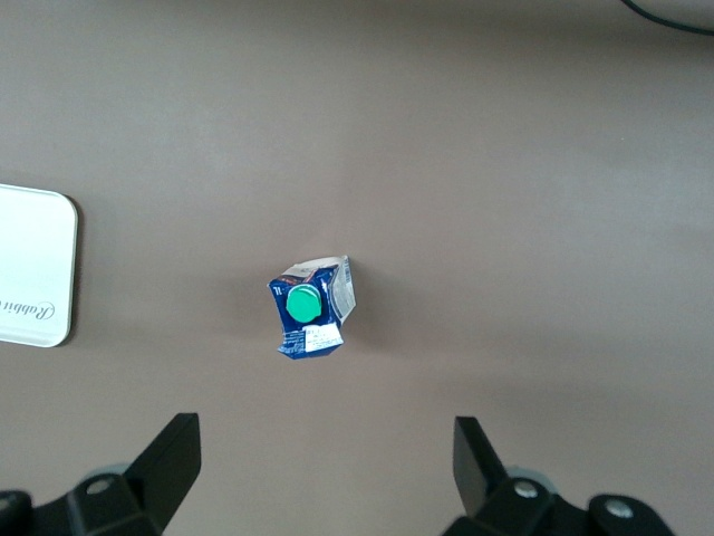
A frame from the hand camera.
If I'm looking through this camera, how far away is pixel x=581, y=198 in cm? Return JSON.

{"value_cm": 56.0}

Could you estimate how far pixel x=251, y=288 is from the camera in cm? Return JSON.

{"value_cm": 59.3}

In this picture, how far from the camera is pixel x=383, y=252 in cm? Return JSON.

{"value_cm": 58.0}

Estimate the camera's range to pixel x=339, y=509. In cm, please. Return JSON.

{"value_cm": 62.6}

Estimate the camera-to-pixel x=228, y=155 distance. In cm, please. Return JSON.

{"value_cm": 57.4}

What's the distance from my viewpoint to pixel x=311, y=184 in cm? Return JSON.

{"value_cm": 57.3}

